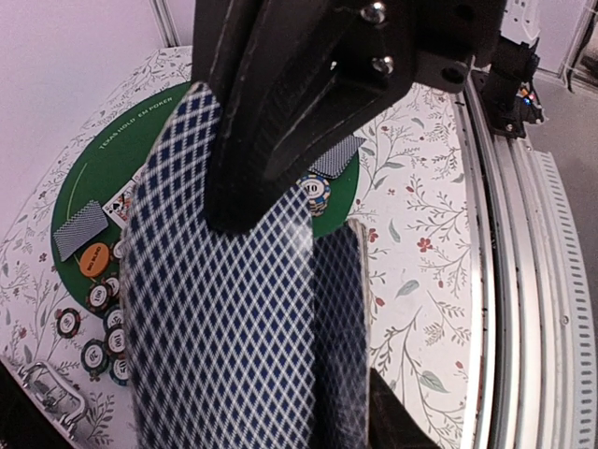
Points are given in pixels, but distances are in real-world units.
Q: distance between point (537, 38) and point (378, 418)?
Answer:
20 in
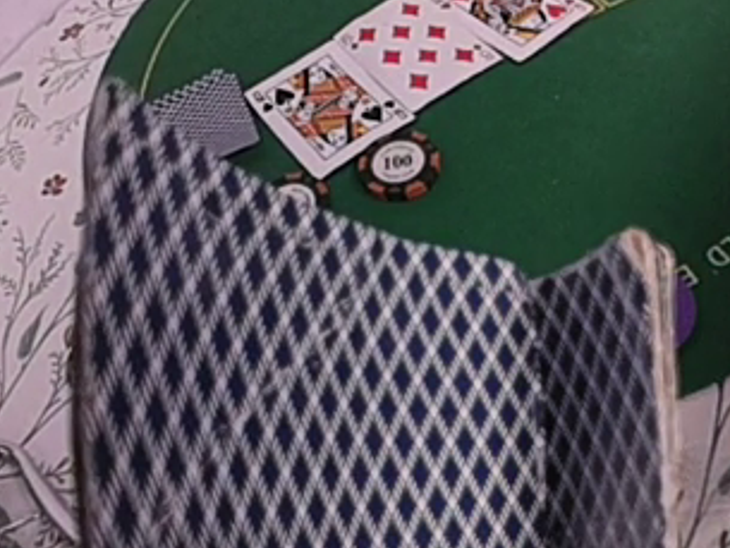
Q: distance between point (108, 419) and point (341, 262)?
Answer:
1 in
